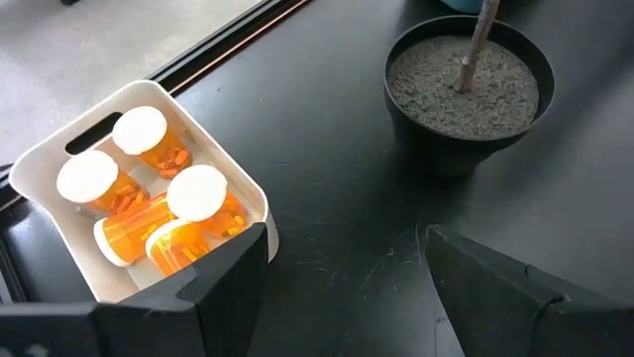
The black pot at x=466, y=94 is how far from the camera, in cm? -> 24.5 cm.
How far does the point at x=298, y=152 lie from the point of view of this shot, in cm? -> 33.5 cm.
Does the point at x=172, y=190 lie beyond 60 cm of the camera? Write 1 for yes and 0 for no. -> 0
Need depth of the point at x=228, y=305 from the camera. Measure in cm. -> 7.1 cm.
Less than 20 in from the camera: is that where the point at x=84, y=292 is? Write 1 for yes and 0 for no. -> 1
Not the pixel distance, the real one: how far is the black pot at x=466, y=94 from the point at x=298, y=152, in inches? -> 6.5 in.
